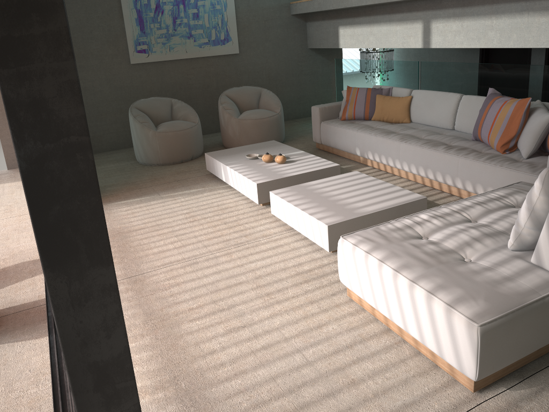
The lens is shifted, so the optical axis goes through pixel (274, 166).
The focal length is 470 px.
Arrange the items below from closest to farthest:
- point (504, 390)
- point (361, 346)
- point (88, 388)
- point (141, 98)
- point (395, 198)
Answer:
point (88, 388)
point (504, 390)
point (361, 346)
point (395, 198)
point (141, 98)

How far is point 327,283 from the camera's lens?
2.99 m

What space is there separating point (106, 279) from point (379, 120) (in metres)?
5.07

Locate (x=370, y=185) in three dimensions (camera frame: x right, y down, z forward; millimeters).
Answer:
(803, 164, 3951)

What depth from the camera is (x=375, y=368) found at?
222 cm

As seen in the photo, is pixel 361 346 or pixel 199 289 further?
pixel 199 289

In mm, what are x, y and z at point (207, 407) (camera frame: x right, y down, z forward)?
(-291, 1055, 2068)

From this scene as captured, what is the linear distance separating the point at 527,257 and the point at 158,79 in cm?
597

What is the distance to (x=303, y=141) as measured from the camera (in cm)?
672

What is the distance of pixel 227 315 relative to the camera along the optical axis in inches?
108

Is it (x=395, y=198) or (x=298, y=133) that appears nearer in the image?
(x=395, y=198)

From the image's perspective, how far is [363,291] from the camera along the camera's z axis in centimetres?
256

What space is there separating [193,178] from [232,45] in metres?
3.02

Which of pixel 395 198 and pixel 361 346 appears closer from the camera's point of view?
pixel 361 346

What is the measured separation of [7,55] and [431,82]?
6362mm

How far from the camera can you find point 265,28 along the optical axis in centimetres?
779

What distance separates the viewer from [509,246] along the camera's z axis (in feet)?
7.87

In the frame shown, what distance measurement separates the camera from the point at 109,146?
7.08m

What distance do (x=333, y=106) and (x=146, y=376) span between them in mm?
4398

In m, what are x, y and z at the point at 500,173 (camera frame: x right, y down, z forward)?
(1.77, 0.05, 3.72)

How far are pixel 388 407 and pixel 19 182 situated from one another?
5403 millimetres

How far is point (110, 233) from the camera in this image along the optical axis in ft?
13.2

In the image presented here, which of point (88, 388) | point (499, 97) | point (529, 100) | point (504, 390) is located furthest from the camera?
point (499, 97)
